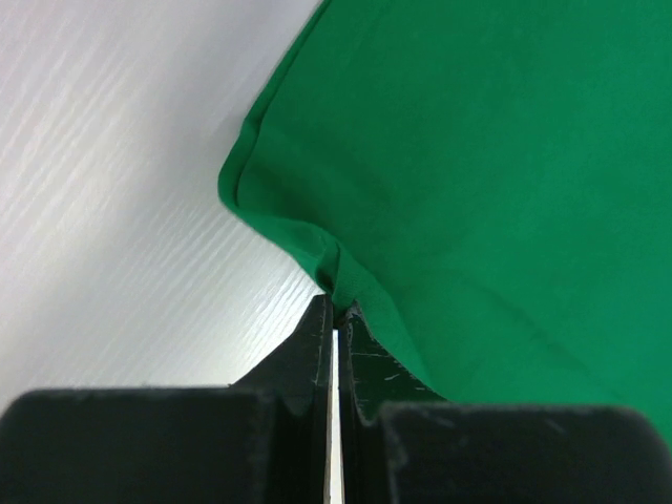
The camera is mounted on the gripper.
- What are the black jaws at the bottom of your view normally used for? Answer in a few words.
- Gripping and picking up objects
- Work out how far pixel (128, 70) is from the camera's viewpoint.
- 16.9 cm
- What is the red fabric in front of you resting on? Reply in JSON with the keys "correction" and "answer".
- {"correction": "The fabric is green, not red.", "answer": "It is resting on a pale, whitish surface."}
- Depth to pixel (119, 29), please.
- 16.4 cm
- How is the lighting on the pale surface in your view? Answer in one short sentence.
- It is lit unevenly, with a bright glare in some places and soft grey shadow in others.
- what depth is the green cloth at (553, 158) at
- 22.6 cm
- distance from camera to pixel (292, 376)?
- 8.4 cm
